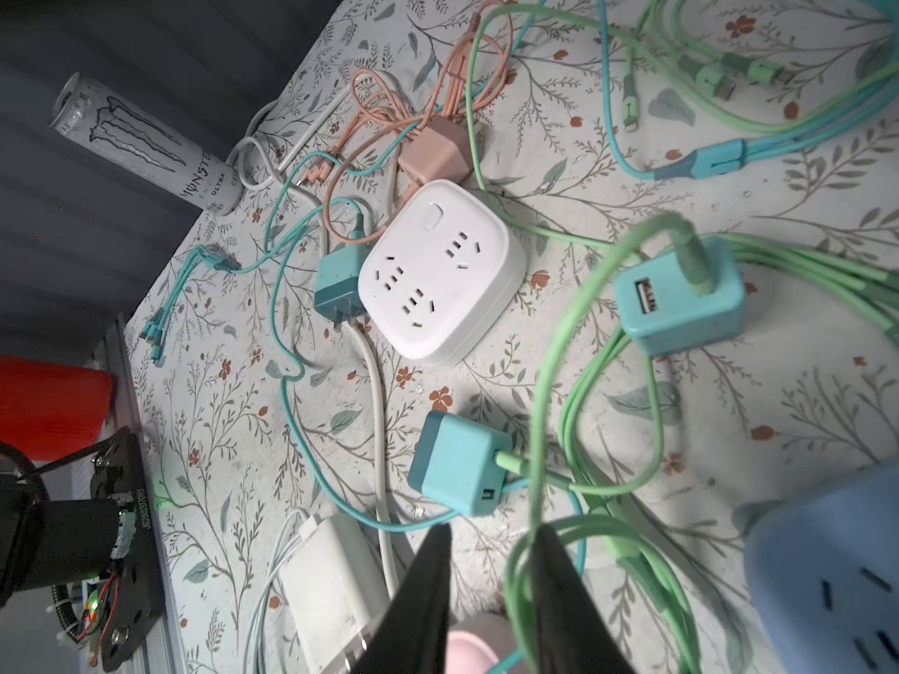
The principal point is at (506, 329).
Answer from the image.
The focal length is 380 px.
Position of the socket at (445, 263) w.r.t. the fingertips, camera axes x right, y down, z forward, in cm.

-2.7, -8.7, 13.1

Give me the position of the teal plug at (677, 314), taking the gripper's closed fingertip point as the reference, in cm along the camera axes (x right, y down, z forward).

6.5, -5.5, 3.6

